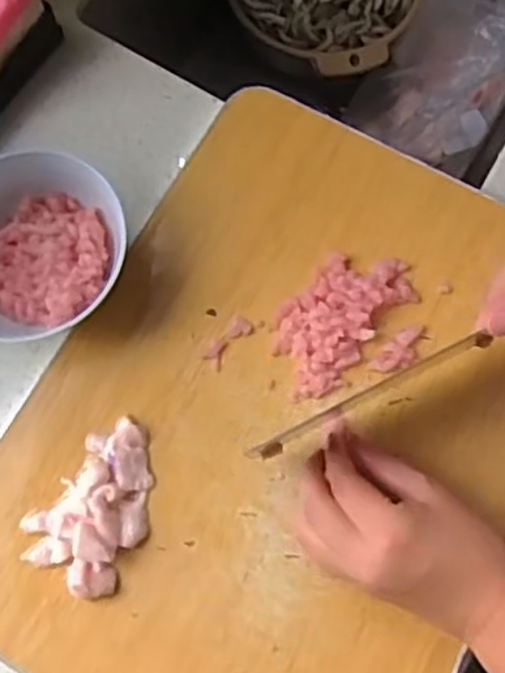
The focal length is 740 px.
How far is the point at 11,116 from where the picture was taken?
1.797 ft

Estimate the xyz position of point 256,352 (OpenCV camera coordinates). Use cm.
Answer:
(0.3, 0.7, 49.2)

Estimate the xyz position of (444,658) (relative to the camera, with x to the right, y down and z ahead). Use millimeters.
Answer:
(108, 174, 453)

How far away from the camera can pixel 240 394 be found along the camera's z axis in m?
0.488

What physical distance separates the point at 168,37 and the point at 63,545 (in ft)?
2.232

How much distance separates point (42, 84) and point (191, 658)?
0.411 meters

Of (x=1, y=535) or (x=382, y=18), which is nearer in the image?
(x=1, y=535)

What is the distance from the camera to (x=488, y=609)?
39.8 centimetres

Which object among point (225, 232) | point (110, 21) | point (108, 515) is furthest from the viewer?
point (110, 21)

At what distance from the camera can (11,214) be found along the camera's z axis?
19.46 inches

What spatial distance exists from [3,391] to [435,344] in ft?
0.937

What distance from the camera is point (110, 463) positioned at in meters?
0.474

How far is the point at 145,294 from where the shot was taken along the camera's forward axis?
0.499 metres

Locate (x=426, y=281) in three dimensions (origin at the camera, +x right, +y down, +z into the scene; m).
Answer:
(0.117, -0.040, 0.497)

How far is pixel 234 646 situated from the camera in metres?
0.461

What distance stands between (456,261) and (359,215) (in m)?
0.073

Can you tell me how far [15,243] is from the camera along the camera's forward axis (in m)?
0.484

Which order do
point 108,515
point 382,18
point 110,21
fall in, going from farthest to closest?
point 110,21, point 382,18, point 108,515

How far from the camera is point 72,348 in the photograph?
496 mm

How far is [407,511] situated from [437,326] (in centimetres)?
13.2

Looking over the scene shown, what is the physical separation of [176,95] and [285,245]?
15.4 cm

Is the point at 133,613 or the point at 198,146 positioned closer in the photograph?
the point at 133,613
